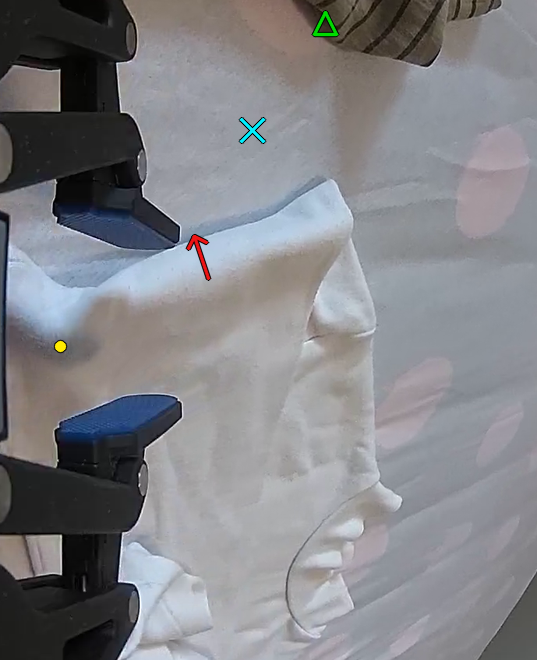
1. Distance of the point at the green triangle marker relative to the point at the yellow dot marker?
0.159 m
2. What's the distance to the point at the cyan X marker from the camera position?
0.213 m
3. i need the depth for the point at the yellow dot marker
0.194 m
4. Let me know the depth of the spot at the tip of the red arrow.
0.219 m
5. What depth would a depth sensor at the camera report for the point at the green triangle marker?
0.207 m
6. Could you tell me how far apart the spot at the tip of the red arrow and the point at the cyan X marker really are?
0.046 m
